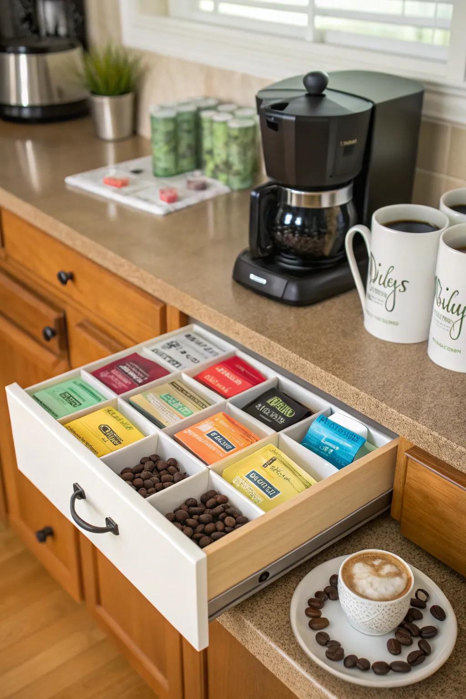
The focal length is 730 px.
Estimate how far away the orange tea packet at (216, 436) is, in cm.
101.3
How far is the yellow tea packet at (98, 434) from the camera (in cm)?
101.9
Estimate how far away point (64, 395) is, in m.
1.100
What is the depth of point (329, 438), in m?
1.019
